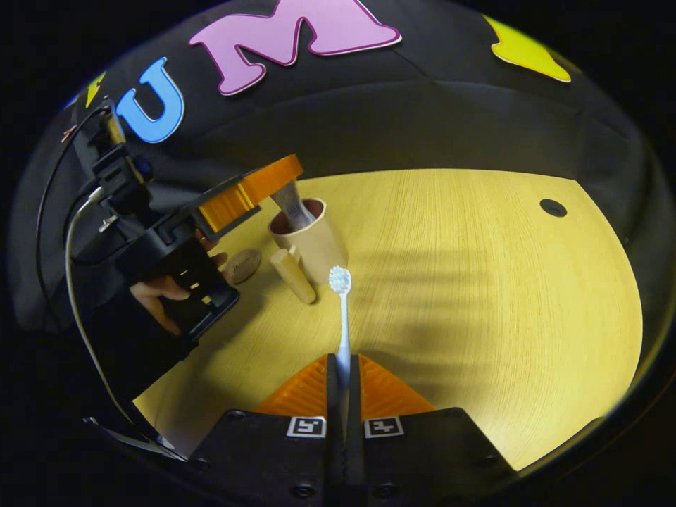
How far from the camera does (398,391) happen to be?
0.09 meters

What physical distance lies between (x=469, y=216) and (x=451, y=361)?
0.24 metres

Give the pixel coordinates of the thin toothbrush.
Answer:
[342, 317]

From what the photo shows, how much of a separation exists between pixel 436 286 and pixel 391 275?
0.06 meters

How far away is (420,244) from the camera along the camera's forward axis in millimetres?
293

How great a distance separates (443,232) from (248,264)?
1.085 feet

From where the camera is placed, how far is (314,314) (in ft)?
0.88

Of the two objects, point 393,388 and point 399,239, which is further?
point 399,239

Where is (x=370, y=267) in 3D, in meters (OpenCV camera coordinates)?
(0.042, 0.021, 0.292)

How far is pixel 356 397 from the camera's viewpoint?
86mm

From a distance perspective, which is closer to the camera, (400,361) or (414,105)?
(400,361)

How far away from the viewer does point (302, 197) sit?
51.1 centimetres

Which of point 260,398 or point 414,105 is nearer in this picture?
point 260,398

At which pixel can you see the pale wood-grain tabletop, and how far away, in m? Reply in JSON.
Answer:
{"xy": [467, 281], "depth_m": 0.229}

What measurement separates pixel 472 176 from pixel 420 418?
466mm

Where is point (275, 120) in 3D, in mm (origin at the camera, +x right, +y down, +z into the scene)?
(-132, -319, 389)

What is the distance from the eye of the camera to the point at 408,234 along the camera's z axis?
315 mm

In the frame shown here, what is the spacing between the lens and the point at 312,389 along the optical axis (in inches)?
3.72

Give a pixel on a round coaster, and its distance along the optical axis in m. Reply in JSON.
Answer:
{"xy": [243, 265], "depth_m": 0.393}

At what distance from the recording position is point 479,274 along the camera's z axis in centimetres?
22.9
